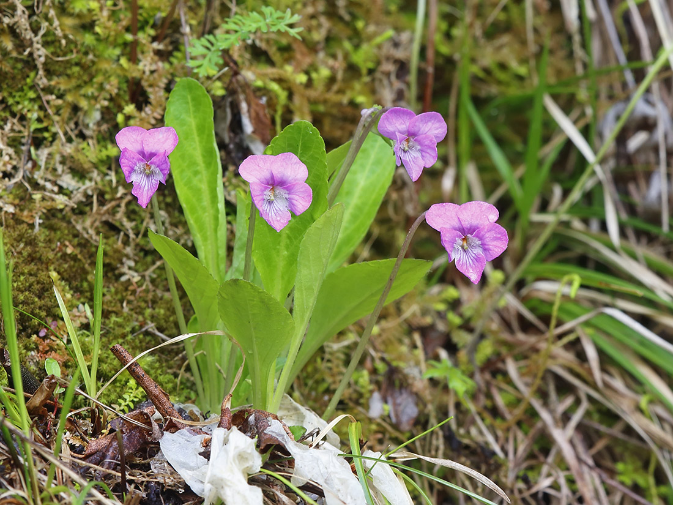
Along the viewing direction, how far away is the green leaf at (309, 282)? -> It's roughly 19.7 cm from the lens.
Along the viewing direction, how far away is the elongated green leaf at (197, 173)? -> It's roughly 21.8 cm from the lens.
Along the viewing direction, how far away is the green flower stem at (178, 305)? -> It's roughly 20.9 cm from the lens.
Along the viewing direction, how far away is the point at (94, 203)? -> It's roughly 24.1 cm from the lens.
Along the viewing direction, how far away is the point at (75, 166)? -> It's roughly 24.3 cm from the lens.
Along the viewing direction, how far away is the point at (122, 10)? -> It's roughly 25.7 cm from the lens.
